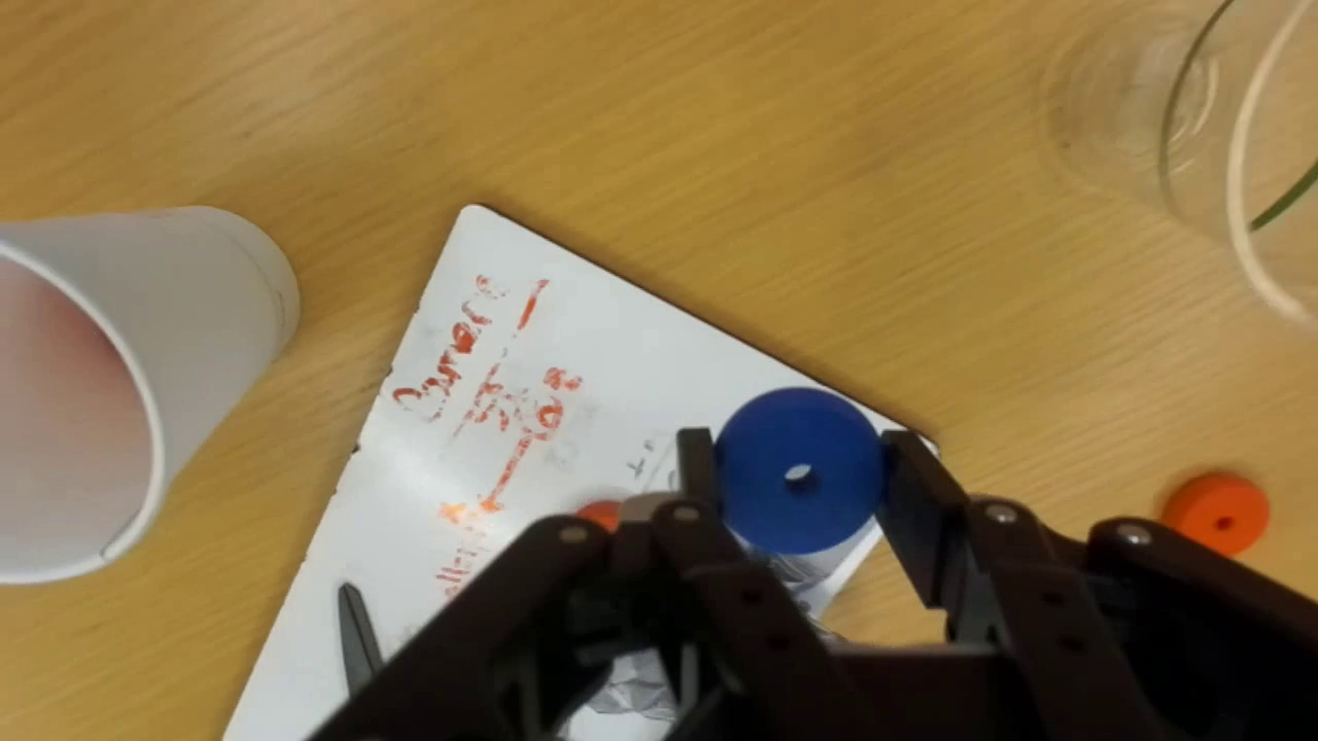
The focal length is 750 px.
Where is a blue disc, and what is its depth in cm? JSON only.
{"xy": [798, 454], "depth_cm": 16.1}
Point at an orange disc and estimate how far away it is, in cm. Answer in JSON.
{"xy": [1215, 510], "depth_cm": 30.2}
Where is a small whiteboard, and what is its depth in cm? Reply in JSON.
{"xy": [556, 372], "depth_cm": 27.5}
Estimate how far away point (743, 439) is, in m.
0.162
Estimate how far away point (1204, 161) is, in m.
0.257
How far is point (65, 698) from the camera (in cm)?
33.8
